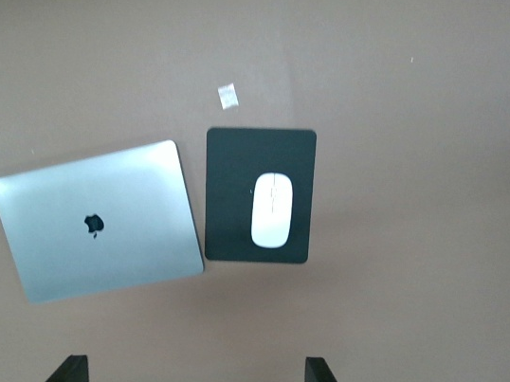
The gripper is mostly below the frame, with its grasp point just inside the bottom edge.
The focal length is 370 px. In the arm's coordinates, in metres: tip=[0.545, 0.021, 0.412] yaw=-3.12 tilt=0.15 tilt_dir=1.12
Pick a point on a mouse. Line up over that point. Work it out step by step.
Mouse: at (271, 208)
Where the gripper would land: (232, 208)
Offset right in the image ≈ 0.060 m
Offset up in the image ≈ 0.000 m
Image right, in the arm's axes = (cos(yaw), sin(yaw)) = (cos(-3.12), sin(-3.12)) = (-1.000, -0.022)
Image up, in the arm's axes = (-sin(yaw), cos(yaw)) = (0.022, -1.000)
Move = offset right × image right + offset up × image up = 0.060 × (-1.000, -0.022) + 0.000 × (0.022, -1.000) = (-0.060, -0.001) m
Goal = tip + move = (0.545, 0.021) + (-0.060, -0.001) = (0.485, 0.020) m
Distance to move = √((-0.060)² + (-0.001)²) = 0.060 m
Lined up to begin with (within 0.02 m)? 0.060 ≥ 0.02, so no
